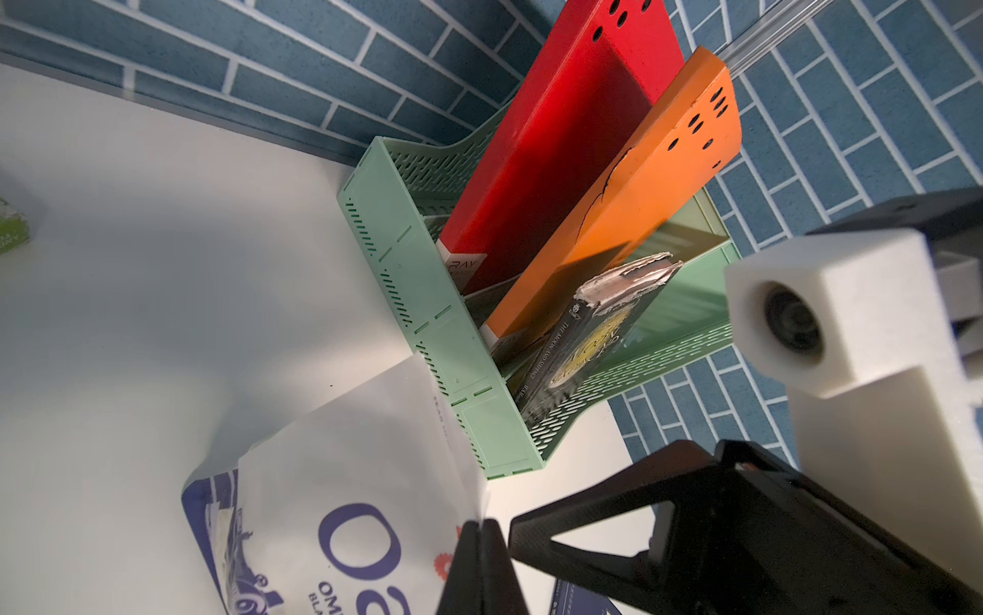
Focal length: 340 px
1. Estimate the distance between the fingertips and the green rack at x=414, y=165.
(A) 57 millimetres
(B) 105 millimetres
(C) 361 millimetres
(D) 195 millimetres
(C) 361 millimetres
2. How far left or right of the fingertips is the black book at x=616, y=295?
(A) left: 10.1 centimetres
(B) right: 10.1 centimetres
(B) right: 10.1 centimetres
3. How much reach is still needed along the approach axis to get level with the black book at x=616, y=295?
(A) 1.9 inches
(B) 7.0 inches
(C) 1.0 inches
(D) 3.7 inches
(B) 7.0 inches
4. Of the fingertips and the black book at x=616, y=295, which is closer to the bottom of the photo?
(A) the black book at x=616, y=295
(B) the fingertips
(B) the fingertips
